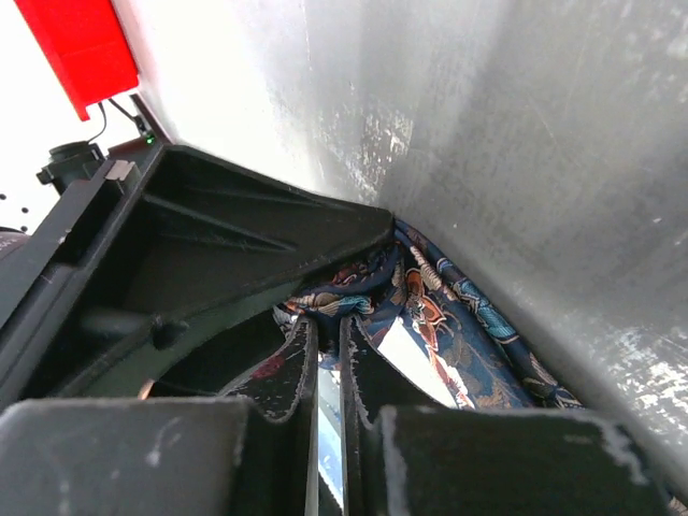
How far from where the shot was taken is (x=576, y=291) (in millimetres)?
95

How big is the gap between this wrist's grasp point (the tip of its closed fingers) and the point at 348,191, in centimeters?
5.2

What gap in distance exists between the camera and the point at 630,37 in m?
0.064

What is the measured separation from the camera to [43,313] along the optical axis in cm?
9.7

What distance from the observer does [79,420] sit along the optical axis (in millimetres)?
33

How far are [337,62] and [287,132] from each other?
65 mm

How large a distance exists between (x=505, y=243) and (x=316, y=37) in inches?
3.53

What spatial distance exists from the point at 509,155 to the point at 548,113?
14 mm

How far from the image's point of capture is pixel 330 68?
138 millimetres

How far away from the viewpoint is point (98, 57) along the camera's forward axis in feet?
1.405

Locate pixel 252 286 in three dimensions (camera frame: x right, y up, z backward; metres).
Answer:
(-0.026, -0.007, -0.121)

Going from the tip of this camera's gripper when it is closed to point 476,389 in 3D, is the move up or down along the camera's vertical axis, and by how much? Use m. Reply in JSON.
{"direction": "down", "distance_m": 0.018}

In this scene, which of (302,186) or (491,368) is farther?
(302,186)

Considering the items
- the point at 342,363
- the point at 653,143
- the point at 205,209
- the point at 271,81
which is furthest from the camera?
the point at 271,81

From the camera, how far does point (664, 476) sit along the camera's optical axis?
9.8cm

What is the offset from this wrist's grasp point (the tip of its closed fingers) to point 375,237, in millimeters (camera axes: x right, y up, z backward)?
(14, 28, 14)

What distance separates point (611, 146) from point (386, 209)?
8.2 centimetres

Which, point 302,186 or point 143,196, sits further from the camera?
point 302,186

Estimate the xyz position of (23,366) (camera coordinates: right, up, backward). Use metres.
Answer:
(-0.068, -0.022, -0.089)

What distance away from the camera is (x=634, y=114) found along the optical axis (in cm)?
6.8

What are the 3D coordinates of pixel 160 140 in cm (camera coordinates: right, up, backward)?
(-23.0, 15.2, -52.5)

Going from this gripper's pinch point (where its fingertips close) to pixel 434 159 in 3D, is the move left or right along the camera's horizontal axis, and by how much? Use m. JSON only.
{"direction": "right", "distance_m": 0.029}

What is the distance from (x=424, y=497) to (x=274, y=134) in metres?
0.198

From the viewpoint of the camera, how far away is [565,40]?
7.2 centimetres

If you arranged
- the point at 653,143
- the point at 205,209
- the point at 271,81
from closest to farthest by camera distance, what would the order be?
the point at 653,143 → the point at 205,209 → the point at 271,81

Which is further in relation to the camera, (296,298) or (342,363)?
(296,298)

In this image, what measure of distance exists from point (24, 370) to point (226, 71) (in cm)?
18.5
